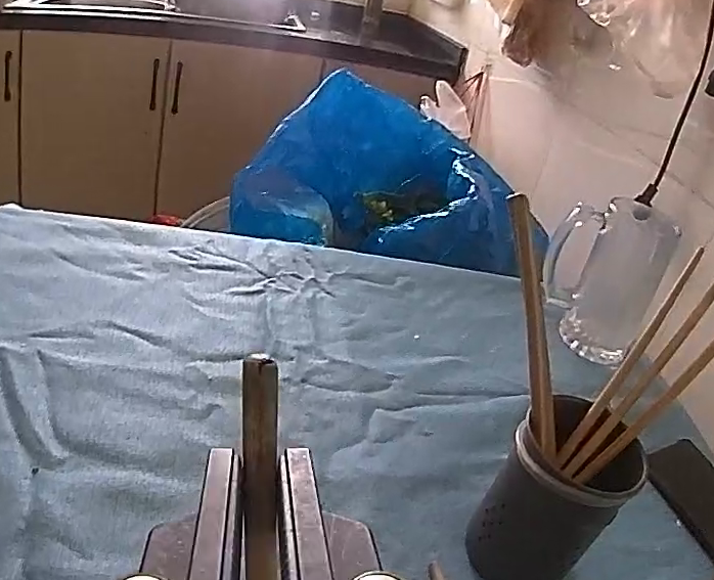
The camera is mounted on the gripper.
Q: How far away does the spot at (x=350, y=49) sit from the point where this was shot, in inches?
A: 57.1 in.
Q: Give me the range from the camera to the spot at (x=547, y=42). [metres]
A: 1.089 m.
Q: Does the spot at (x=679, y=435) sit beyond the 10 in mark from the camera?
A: Yep.
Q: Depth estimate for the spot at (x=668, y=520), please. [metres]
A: 0.433 m.
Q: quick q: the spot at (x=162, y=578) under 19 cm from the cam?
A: Yep.
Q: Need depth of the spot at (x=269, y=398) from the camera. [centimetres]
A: 11.4 cm.
